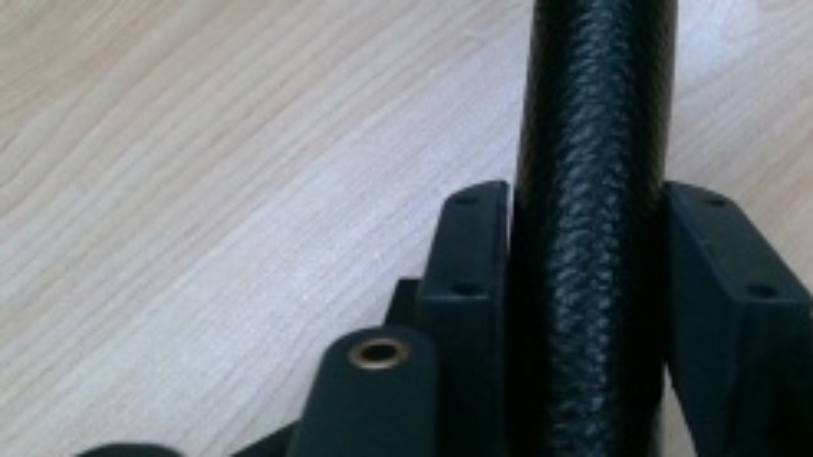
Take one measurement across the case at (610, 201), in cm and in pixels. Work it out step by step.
True span ≈ 2.1 cm
Opposite edges: (515, 198), (663, 203)
Span in the image = √((663 - 515)² + (203 - 198)²) = 148 px
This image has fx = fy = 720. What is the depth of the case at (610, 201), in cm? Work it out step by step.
Distance = focal length × true span / span in the image = 720 × 2.1 / 148 = 10.2 cm
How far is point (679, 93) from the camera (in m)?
0.19
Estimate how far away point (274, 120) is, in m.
0.21
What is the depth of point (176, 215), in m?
0.20
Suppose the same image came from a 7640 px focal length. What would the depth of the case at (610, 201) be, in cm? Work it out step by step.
Distance = focal length × true span / span in the image = 7640 × 2.1 / 148 = 108.4 cm
